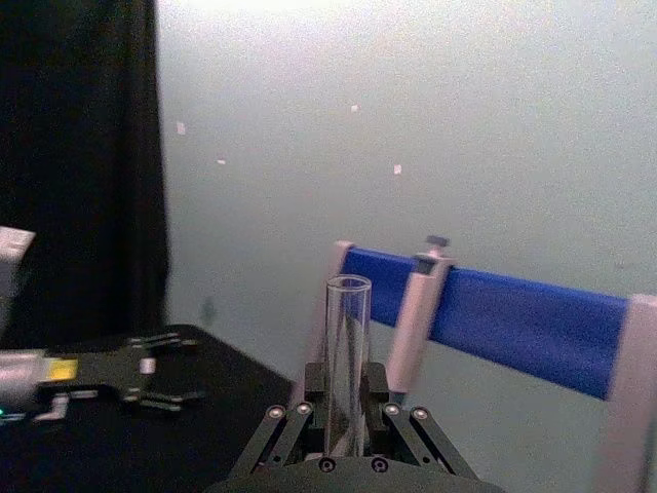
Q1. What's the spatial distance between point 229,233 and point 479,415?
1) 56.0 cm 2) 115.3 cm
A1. 1

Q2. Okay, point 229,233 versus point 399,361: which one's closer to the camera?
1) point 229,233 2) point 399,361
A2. 2

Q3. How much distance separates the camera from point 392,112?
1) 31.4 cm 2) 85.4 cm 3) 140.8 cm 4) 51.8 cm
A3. 4

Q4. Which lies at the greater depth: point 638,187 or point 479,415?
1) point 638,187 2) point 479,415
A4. 2

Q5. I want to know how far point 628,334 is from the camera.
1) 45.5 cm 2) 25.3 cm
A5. 2

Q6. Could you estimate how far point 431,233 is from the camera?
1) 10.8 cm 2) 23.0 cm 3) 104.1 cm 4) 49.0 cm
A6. 4

